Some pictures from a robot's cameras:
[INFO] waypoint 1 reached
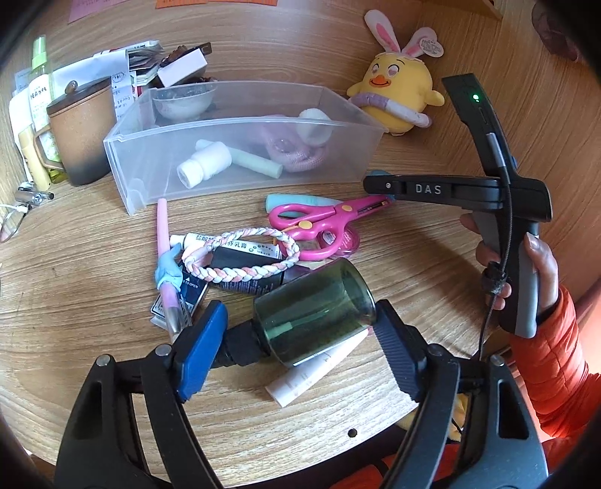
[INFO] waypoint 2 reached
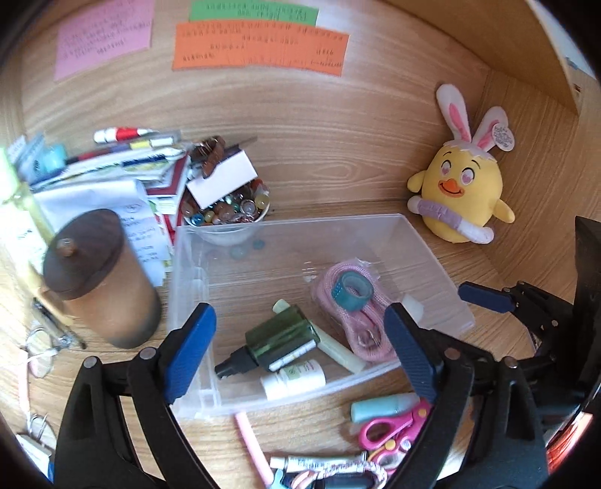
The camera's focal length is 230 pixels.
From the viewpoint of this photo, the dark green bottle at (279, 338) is 0.16 meters away.
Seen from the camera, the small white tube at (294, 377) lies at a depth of 0.16 meters.
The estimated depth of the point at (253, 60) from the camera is 0.20 meters.
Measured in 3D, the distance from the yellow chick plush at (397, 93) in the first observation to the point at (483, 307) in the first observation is 0.35 meters.
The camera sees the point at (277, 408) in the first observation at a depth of 0.10 meters.
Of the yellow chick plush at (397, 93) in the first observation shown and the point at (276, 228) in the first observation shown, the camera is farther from the yellow chick plush at (397, 93) in the first observation shown.
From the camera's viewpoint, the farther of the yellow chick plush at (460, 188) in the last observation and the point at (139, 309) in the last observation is the yellow chick plush at (460, 188) in the last observation.
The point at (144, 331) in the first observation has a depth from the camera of 0.11 meters.
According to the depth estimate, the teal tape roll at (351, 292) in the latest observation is 0.21 meters from the camera.
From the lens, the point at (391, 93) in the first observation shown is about 0.32 meters away.
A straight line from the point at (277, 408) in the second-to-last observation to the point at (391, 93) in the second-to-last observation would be 0.44 meters long.
